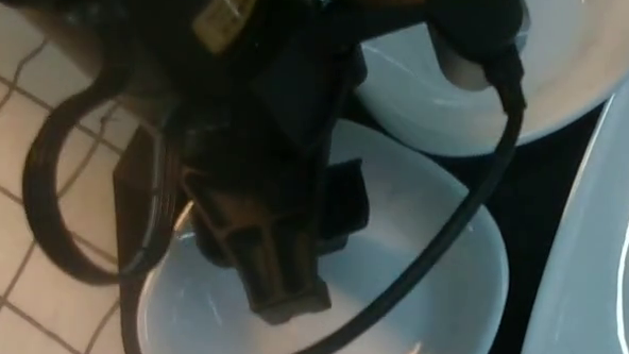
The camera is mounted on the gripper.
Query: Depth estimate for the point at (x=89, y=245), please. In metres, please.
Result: That's 0.418 metres.
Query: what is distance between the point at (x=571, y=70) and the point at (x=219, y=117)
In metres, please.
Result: Roughly 0.150 metres.
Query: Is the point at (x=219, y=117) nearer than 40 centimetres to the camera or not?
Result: yes
